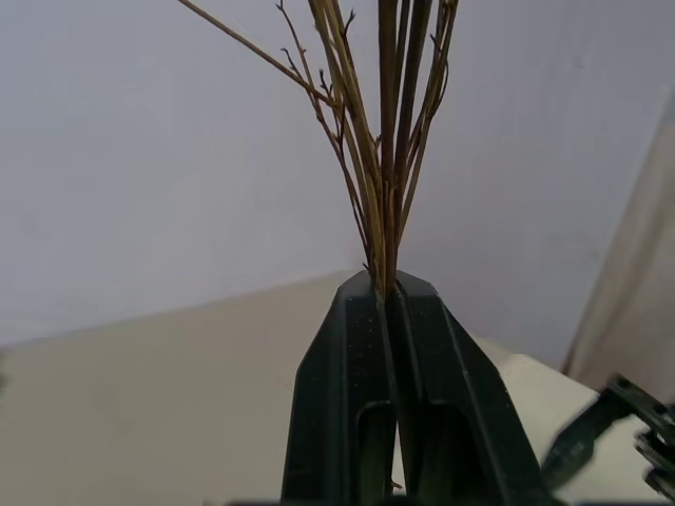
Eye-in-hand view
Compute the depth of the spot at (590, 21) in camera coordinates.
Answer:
88.4 centimetres.
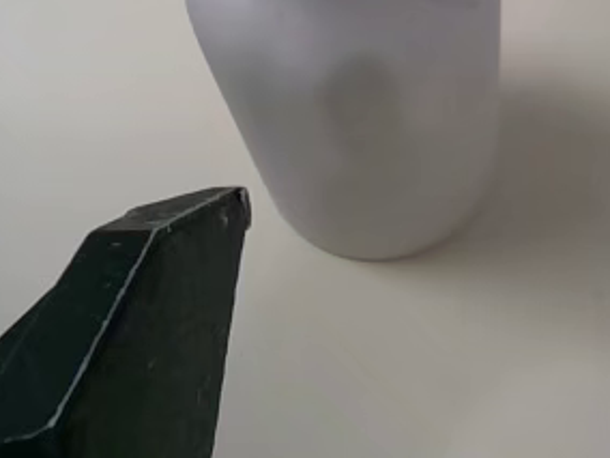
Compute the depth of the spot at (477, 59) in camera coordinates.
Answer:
19.4 centimetres.
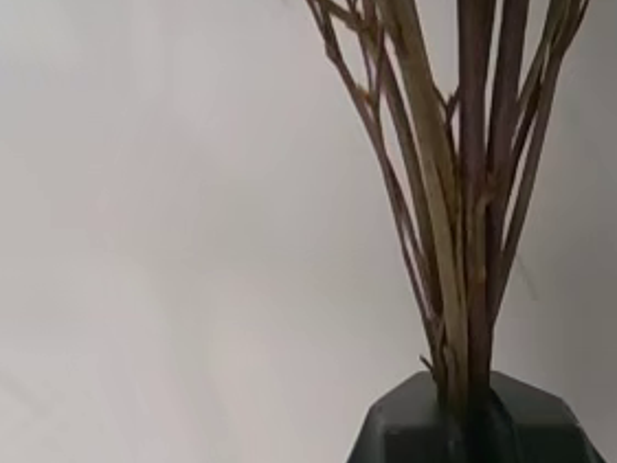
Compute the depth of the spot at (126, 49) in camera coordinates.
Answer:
17.8 centimetres.
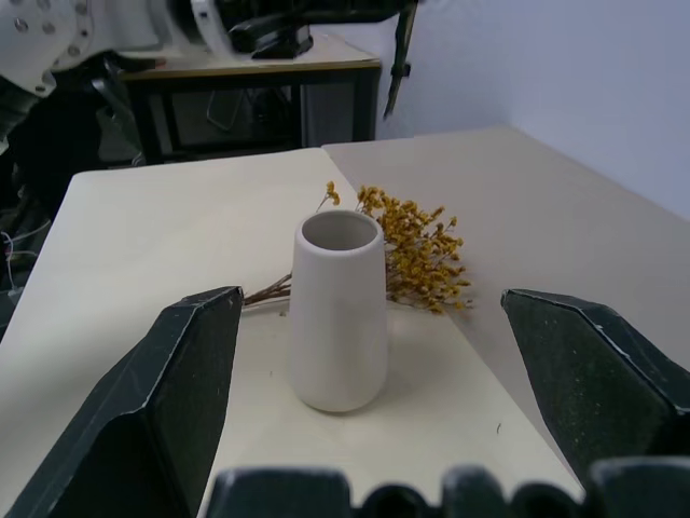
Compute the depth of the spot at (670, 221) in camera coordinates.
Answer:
56.5 centimetres.
